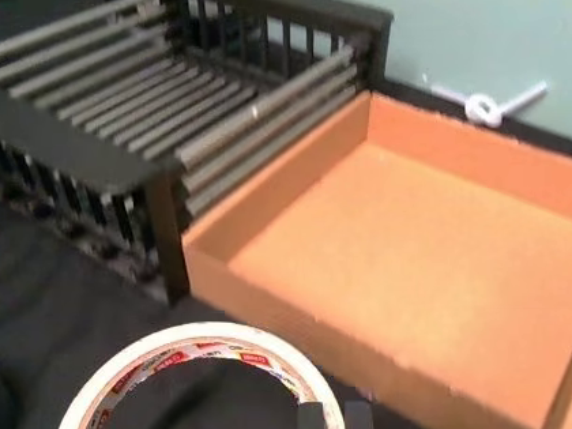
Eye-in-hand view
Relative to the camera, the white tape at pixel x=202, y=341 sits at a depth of 19.0 cm.
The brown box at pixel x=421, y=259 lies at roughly 31.8 cm from the camera.
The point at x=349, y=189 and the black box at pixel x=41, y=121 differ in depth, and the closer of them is the black box at pixel x=41, y=121.
